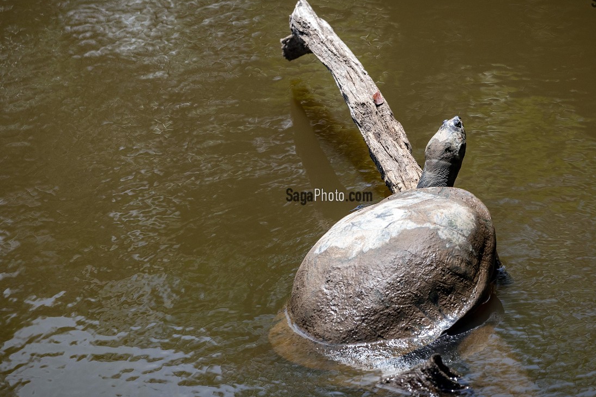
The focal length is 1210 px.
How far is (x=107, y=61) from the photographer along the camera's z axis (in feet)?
37.4

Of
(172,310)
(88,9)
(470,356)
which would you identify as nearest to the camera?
(470,356)

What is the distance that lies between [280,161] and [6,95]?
10.2 ft

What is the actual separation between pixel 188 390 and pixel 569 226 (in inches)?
105

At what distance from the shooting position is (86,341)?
19.6 ft

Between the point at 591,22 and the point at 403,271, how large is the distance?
6724mm

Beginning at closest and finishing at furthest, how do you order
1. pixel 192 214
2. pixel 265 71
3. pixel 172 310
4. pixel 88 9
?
1. pixel 172 310
2. pixel 192 214
3. pixel 265 71
4. pixel 88 9

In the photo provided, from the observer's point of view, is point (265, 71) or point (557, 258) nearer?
point (557, 258)

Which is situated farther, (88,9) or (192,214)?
(88,9)

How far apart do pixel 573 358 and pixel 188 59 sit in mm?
6728

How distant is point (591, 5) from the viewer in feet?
38.3

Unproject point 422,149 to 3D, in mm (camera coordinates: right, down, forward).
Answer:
(871, -340, 8418)

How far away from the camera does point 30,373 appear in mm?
5683

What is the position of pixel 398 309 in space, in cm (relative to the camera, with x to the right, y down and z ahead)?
(43, 47, 513)

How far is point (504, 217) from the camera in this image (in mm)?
7077

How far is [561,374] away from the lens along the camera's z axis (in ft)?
16.4

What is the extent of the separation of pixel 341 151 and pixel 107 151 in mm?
1743

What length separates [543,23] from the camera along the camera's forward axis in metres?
11.3

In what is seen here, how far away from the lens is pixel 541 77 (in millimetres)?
9810

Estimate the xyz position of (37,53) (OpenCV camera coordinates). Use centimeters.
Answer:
(-249, -139, 1165)

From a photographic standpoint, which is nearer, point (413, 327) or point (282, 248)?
point (413, 327)

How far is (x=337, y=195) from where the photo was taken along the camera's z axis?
314 inches

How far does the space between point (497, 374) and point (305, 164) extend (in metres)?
3.88
